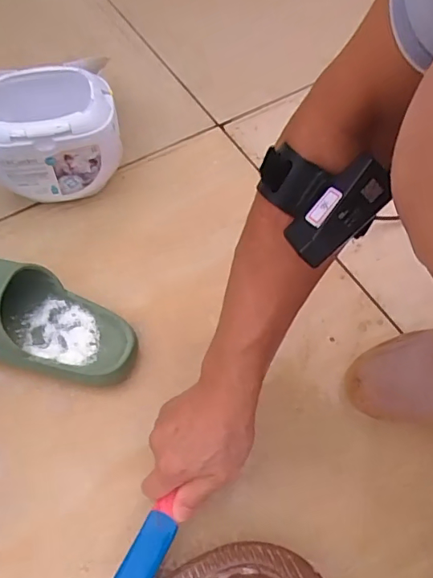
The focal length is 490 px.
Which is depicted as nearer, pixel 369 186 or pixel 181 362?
pixel 369 186

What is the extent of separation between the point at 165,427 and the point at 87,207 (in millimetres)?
344

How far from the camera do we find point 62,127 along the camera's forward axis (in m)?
0.545

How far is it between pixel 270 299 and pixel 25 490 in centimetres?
30.1

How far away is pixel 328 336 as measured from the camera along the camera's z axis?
547mm

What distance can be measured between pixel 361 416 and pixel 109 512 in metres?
0.269

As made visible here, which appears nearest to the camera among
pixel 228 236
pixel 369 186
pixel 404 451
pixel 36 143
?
pixel 369 186

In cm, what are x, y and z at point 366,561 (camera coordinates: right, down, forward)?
(13.6, 24.6, 43.0)

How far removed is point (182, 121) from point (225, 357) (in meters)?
0.434

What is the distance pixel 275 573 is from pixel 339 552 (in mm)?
85

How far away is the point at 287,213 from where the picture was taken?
34.7cm

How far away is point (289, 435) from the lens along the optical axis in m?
0.487

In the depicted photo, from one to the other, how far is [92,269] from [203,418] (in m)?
0.273

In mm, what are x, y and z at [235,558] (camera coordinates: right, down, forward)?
(17, 226, 394)

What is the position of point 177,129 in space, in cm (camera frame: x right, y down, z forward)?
(-5.5, -22.1, 70.2)

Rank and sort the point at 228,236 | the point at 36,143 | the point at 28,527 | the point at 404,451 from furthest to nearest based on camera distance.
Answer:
the point at 228,236
the point at 36,143
the point at 404,451
the point at 28,527

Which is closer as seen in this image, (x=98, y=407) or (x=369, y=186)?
(x=369, y=186)

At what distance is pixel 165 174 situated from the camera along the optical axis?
67.8 centimetres

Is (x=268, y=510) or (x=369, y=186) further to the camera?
(x=268, y=510)

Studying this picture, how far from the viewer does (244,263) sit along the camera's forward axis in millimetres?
378

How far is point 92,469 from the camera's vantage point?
46.2 centimetres

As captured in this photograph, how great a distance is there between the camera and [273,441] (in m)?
0.480

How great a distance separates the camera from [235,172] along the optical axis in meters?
0.668
